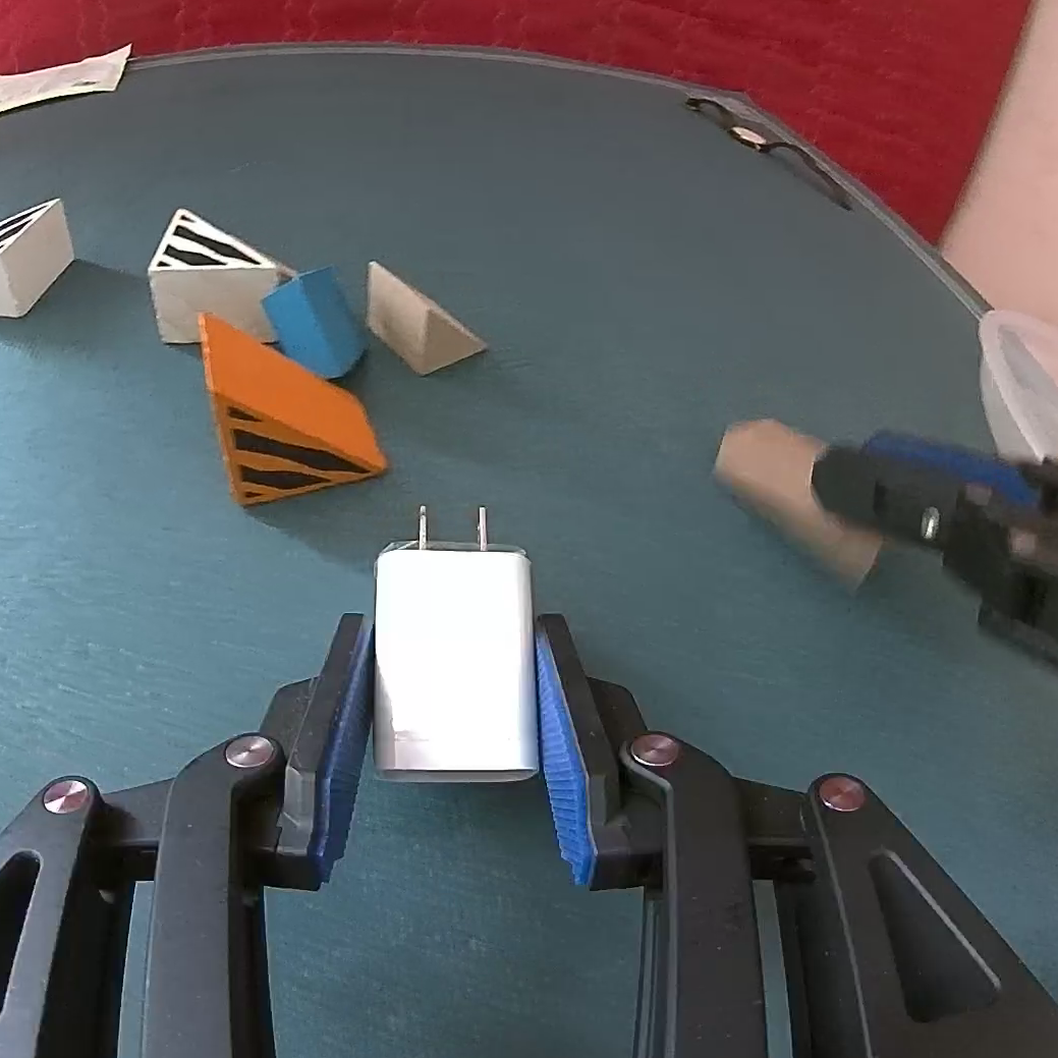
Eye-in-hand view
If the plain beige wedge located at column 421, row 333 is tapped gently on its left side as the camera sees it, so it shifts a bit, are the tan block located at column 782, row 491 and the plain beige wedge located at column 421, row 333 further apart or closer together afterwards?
closer together
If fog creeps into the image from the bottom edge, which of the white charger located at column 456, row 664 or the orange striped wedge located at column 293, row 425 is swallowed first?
the white charger
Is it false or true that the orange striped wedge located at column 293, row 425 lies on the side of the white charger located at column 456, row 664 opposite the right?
true
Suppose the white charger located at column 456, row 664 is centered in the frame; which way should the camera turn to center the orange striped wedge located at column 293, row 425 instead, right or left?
left
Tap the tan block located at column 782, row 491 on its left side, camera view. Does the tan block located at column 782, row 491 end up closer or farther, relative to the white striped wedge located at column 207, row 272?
farther
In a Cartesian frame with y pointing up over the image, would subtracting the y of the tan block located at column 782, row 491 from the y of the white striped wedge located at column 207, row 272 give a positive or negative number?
positive
